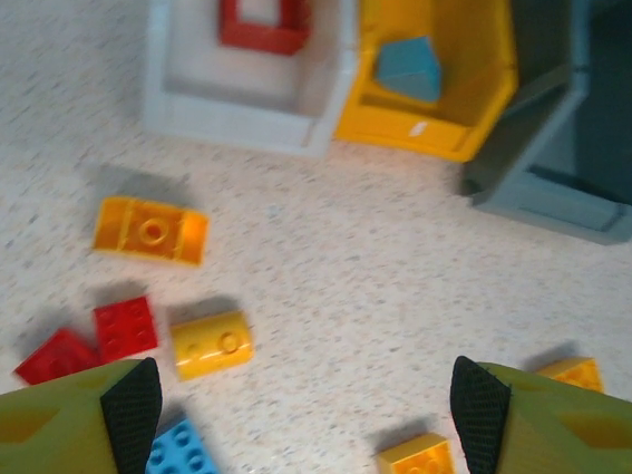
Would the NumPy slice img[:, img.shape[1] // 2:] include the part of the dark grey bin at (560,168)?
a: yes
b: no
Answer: a
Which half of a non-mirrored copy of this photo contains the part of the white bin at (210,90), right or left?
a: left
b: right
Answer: a
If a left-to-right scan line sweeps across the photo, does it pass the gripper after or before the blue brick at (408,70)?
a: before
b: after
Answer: a
